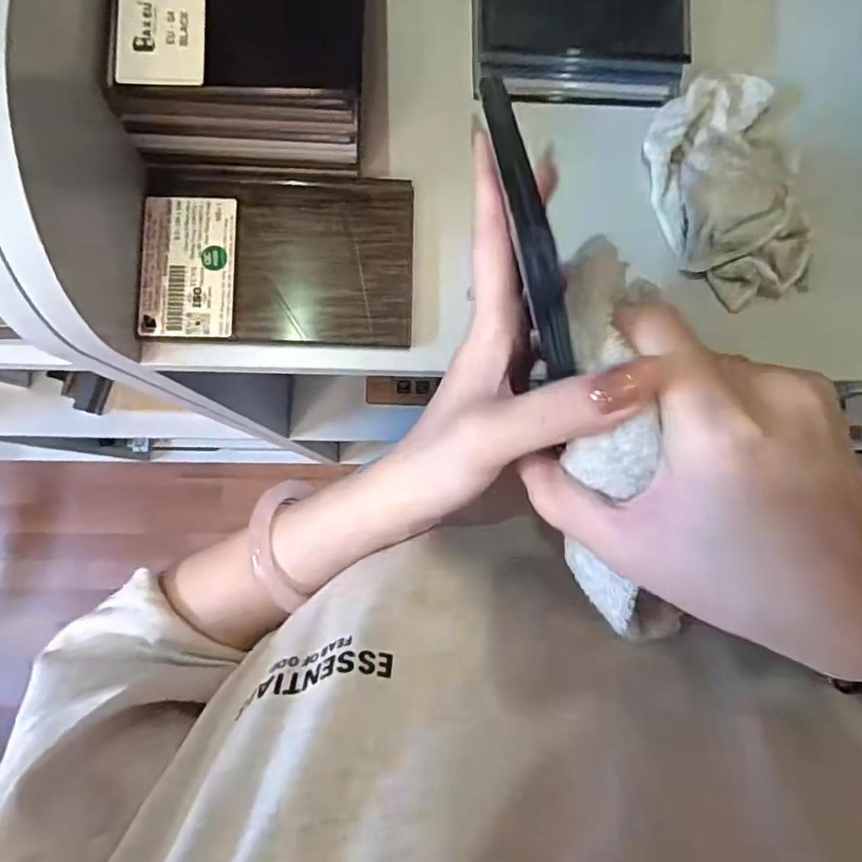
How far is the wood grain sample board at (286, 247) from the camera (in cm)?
31.6
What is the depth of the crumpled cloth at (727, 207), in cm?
32.4
